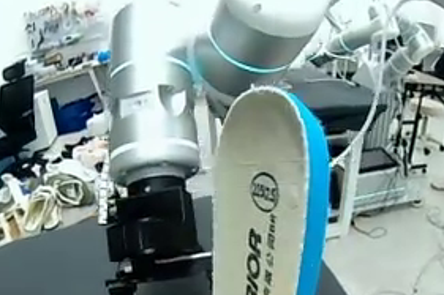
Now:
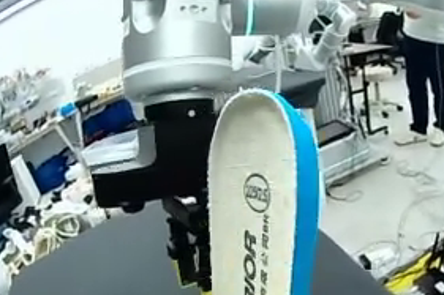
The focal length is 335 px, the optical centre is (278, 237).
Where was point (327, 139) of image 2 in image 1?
[368, 167]
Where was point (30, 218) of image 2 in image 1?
[35, 167]
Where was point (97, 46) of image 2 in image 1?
[153, 0]
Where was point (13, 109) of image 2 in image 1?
[51, 41]
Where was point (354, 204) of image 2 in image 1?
[376, 241]
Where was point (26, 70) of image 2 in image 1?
[74, 5]
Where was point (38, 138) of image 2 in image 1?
[69, 77]
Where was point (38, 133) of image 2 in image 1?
[71, 72]
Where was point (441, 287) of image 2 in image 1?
out of view
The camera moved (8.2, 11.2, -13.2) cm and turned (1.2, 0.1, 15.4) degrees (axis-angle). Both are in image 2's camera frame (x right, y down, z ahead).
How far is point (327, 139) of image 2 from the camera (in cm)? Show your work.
In image 1: (368, 167)
Lens distortion: small
Corrected for the turn = (368, 167) rotated by (-1.2, -0.1, -15.4) degrees = (346, 153)
Disparity in x = 346 - 327 = 19 px
Pixels from centre = 346 - 278 = 68 px
Depth = (focal length * move right - pixels from centre * move ahead) / disparity = (335 * 8.2 - 68 * (-13.2)) / 19 = (2747 - (-897.6)) / 19 = 3644.6 / 19 = 191.8 cm
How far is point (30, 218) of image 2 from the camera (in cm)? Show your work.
In image 1: (35, 167)
Lens distortion: too large to triangulate
Depth ≈ 140.9 cm
